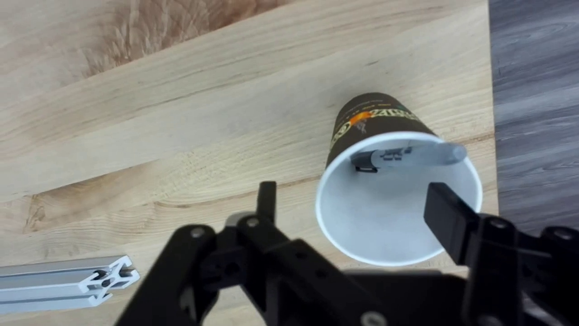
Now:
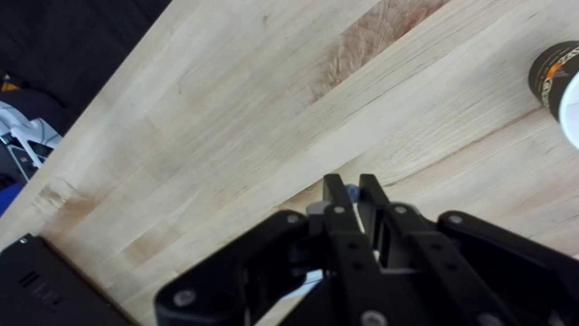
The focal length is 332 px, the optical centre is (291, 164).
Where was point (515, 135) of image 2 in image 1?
hidden
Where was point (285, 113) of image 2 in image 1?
[44, 77]
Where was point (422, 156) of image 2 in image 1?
[225, 185]
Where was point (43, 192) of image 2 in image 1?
out of view
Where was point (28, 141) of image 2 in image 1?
out of view
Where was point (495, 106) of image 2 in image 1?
[313, 153]
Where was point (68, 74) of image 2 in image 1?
out of view
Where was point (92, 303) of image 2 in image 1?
out of view
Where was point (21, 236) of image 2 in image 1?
out of view
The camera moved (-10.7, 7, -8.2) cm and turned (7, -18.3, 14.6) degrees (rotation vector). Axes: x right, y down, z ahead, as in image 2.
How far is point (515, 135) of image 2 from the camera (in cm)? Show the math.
In image 1: hidden, so can't triangulate
Estimated depth ≈ 36.1 cm
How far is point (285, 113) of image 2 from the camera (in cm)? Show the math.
In image 1: (44, 77)
Lens distortion: small
With the camera's turn undone = (44, 77) rotated by (-7, 18.3, -14.6) degrees = (176, 171)
Shift in x = 176 − 285 = -109 px
Pixels from centre = 176 − 291 = -115 px
Depth = (focal length × move right − pixels from centre × move ahead) / shift = (332 × (-10.7) − (-115) × (-8.2)) / (-109) = (-3552.4 − 943) / (-109) = -4495.4 / (-109) = 41.2 cm
